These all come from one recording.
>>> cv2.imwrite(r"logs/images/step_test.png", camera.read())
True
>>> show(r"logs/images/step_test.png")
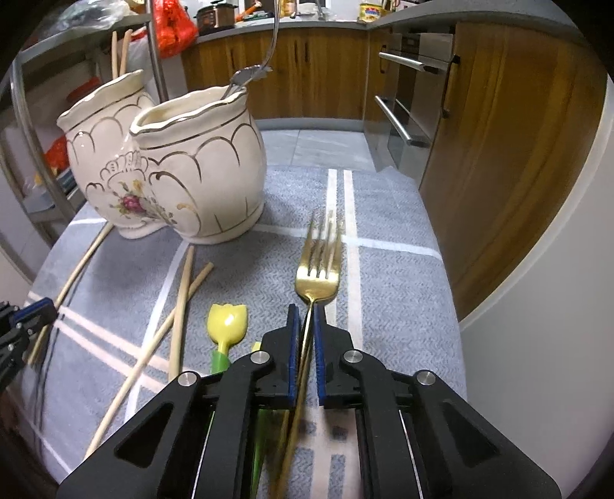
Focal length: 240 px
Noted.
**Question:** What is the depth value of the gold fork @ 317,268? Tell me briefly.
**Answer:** 14.3 centimeters from the camera.

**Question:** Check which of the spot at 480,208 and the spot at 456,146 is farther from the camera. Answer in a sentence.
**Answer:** That's the spot at 456,146.

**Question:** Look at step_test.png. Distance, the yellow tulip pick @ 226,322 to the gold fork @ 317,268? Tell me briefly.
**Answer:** About 6.2 centimeters apart.

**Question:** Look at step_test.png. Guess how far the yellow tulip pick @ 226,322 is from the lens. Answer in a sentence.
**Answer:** The camera is 12.4 centimeters from the yellow tulip pick @ 226,322.

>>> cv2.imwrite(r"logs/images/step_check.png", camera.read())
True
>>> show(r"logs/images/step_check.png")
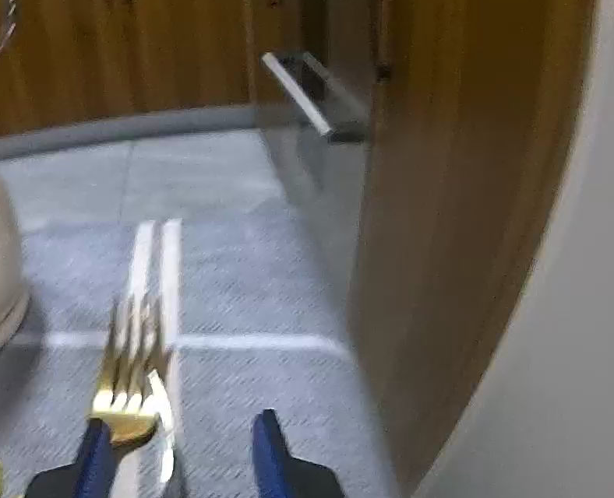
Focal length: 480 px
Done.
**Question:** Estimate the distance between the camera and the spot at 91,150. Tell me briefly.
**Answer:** Looks like 151.3 centimeters.

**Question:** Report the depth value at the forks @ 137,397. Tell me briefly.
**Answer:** Estimated at 16.2 centimeters.

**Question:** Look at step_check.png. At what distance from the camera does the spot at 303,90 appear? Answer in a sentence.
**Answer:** I'd say 81.6 centimeters.

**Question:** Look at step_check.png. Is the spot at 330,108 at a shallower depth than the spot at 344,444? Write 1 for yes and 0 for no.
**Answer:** 0

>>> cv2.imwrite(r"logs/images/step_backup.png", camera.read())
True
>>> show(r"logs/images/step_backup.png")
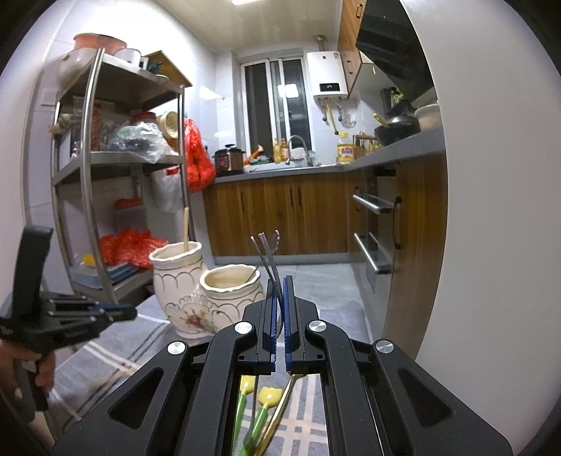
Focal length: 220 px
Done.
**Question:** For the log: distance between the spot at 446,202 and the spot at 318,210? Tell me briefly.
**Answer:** Somewhere around 136.4 centimeters.

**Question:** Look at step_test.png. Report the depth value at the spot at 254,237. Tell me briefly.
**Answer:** Roughly 16.9 centimeters from the viewpoint.

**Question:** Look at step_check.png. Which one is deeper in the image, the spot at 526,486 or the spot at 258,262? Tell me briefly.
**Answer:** Probably the spot at 258,262.

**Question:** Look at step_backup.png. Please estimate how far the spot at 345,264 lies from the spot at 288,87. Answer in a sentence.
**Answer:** The distance is about 195.9 centimeters.

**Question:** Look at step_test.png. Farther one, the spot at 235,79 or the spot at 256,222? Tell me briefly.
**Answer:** Farther: the spot at 256,222

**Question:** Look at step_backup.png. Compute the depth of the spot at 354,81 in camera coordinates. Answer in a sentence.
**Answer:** I'd estimate 140.6 centimeters.

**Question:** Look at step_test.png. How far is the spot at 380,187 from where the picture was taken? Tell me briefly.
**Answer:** Close to 20.3 centimeters.

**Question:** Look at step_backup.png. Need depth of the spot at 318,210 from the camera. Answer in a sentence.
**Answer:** The camera is 164.5 centimeters from the spot at 318,210.

